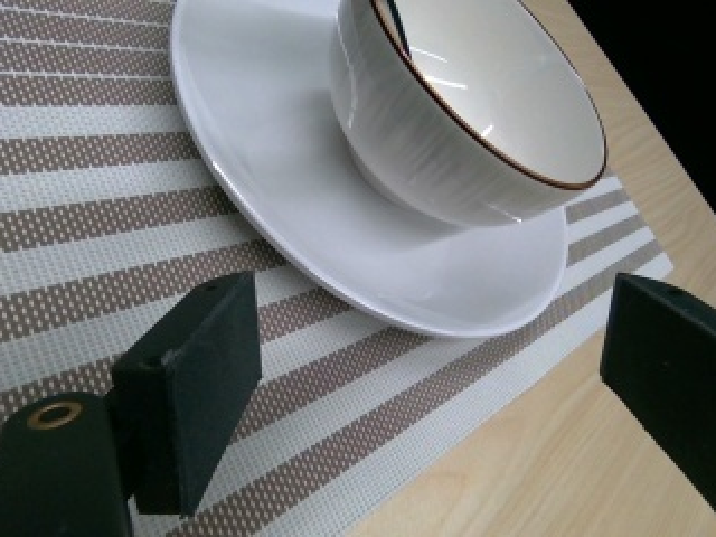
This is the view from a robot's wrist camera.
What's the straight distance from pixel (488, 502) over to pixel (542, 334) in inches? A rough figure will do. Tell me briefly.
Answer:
Just about 3 in.
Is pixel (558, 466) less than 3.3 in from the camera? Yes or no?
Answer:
no
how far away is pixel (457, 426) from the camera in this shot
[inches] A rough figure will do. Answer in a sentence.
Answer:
I'd say 7 in.
